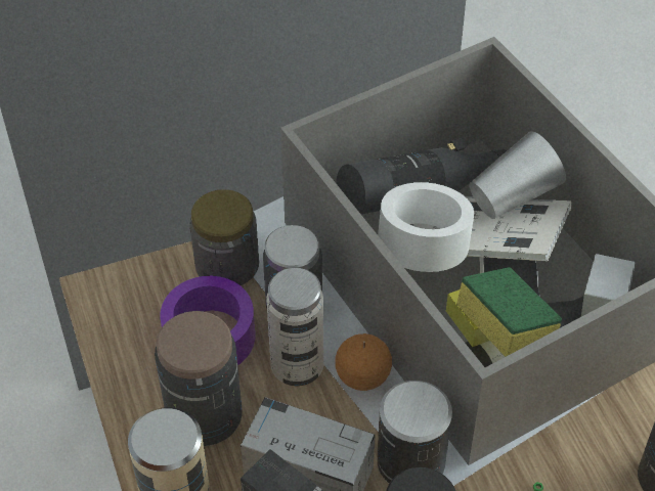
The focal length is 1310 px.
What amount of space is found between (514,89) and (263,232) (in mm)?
353

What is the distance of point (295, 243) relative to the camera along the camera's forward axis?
1459 millimetres

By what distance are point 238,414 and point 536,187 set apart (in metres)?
0.425

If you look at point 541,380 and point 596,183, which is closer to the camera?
point 541,380

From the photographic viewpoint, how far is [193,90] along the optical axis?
6.308 feet

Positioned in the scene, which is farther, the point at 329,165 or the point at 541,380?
the point at 329,165

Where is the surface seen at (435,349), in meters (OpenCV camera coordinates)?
(0.112, 0.108, 1.356)

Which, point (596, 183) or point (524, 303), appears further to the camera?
point (596, 183)

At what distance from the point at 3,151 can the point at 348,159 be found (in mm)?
1369

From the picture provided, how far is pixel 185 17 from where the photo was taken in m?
1.814

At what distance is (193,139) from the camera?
2000 mm

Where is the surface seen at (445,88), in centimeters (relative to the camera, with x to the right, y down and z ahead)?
(14.4, -19.2, 159.5)

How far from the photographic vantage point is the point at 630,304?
1.345 meters

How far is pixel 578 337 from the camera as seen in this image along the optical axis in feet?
4.370

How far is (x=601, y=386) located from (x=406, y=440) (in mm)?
274

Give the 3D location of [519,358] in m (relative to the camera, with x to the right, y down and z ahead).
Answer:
(0.190, 0.112, 1.294)

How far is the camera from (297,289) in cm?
137.4

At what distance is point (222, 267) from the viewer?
5.000 ft

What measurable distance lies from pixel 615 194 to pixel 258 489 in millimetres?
557

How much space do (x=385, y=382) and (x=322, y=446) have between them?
0.517ft

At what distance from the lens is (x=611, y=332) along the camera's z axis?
1370 mm
